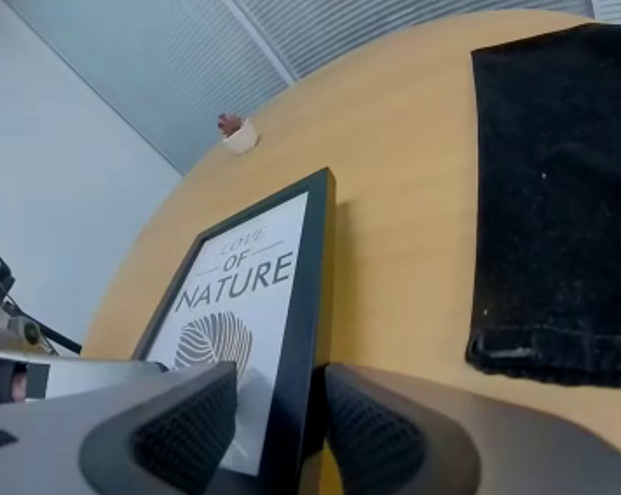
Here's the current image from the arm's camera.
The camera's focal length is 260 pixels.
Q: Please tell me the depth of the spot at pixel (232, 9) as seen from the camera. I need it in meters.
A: 0.717 meters, roughly.
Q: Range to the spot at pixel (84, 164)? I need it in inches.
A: The depth is 47.1 inches.
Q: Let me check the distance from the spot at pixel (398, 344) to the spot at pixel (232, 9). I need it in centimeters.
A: 112.6 centimeters
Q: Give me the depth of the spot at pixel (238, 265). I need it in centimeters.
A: It's roughly 16.1 centimeters from the lens.
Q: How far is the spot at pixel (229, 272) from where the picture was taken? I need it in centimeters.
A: I'd say 16.1 centimeters.
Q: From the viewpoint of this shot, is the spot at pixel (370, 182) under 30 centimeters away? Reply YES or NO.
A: YES
